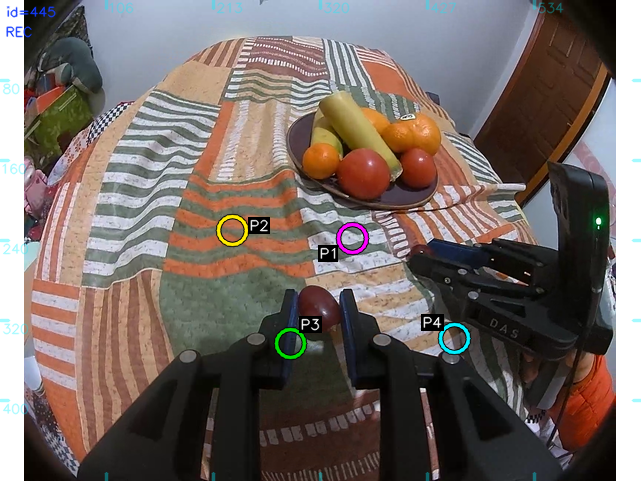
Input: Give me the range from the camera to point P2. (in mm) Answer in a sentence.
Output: Point P2 has a depth from the camera of 181 millimeters.
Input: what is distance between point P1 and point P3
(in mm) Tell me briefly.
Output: Straight-line distance, point P1 to point P3: 115 millimeters.
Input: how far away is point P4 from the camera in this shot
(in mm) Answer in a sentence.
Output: Measured from the camera, point P4 is 129 millimeters away.
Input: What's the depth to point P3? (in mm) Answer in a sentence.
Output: The camera sees point P3 at a depth of 83 millimeters.
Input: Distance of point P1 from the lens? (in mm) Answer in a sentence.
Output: The range from the camera to point P1 is 183 millimeters.
